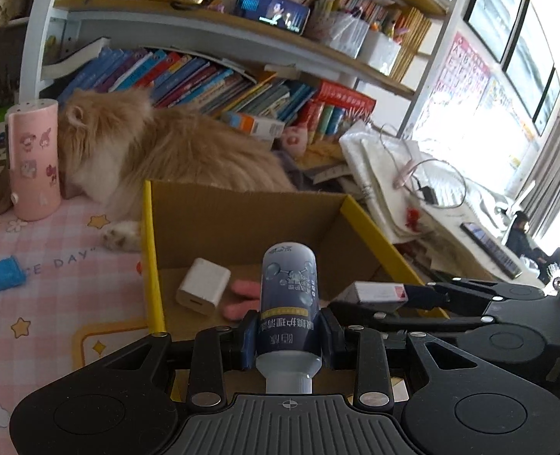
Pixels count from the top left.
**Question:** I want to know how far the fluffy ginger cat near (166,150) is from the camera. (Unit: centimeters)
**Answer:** 38 cm

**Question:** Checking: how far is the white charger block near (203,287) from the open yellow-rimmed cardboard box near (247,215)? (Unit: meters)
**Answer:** 0.09 m

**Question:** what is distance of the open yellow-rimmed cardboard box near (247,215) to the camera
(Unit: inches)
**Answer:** 12 in

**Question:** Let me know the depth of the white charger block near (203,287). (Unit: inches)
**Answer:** 11 in

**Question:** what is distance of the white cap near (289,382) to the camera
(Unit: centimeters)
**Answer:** 11 cm

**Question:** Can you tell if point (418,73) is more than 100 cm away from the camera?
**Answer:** No

